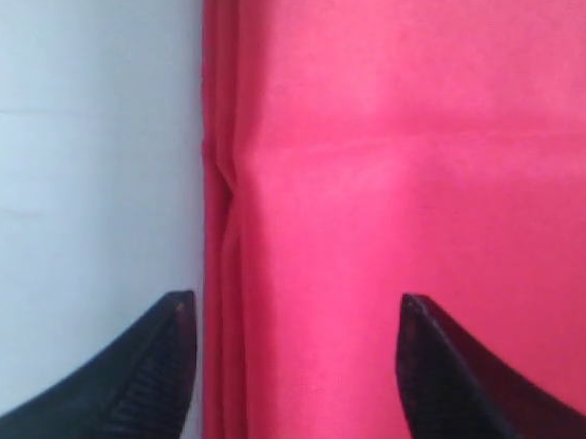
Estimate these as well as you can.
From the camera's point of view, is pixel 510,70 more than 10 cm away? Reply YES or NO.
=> YES
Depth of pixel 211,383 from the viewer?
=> 17.1 cm
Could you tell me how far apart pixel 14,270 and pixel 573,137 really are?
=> 19.9 cm
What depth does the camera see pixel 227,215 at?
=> 16.1 cm
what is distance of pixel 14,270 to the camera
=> 15.1 cm
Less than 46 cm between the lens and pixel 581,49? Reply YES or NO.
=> YES
